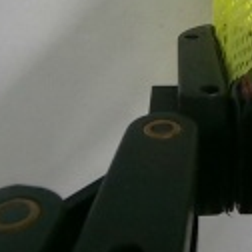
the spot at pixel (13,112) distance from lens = 13.1 centimeters
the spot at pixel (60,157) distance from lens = 13.5 centimeters
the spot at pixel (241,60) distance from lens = 9.5 centimeters
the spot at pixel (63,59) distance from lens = 13.0 centimeters
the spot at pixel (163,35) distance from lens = 13.2 centimeters
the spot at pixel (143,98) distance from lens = 13.5 centimeters
